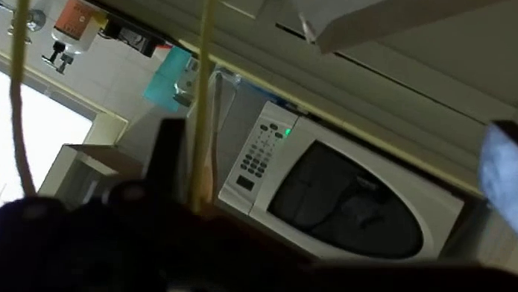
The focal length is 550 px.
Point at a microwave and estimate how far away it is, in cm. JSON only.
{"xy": [320, 188], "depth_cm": 117.6}
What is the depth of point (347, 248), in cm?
113.9
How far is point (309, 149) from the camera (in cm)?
119.6
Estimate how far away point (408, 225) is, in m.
1.12
